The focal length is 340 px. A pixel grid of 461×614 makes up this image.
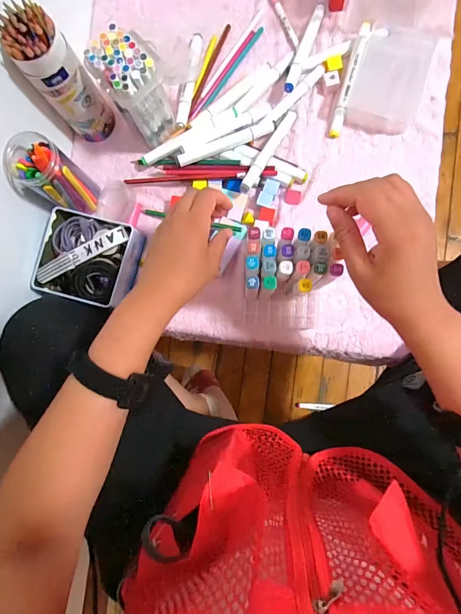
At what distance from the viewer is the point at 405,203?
0.892 ft

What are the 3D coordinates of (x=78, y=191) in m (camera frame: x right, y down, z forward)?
(-0.208, -0.159, 0.468)

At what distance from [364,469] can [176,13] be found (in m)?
0.715

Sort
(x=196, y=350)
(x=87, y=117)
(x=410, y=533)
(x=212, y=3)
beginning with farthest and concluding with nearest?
(x=196, y=350) > (x=212, y=3) > (x=87, y=117) > (x=410, y=533)

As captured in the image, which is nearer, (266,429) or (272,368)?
(266,429)

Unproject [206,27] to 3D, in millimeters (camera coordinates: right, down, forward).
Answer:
(-38, -430, 526)

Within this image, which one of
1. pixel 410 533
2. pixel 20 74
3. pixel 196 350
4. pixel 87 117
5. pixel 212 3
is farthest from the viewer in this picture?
pixel 196 350

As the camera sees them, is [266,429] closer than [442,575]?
No

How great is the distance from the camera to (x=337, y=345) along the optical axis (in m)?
0.498

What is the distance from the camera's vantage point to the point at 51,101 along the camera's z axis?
45.5 cm

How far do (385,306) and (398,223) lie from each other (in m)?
0.072

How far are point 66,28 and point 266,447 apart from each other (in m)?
0.680

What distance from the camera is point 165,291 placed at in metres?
0.327

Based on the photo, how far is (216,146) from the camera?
496mm

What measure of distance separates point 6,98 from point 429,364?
590 mm

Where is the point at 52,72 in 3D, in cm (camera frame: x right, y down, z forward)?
(-20.7, -27.4, 39.9)

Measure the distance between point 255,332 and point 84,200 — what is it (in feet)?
1.022

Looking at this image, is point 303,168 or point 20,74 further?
point 303,168

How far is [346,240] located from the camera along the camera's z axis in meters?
0.292

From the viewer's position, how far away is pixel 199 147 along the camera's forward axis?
1.617 ft

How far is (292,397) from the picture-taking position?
38.18 inches

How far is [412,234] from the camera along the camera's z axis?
0.848 feet

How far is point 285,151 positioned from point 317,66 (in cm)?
12.8
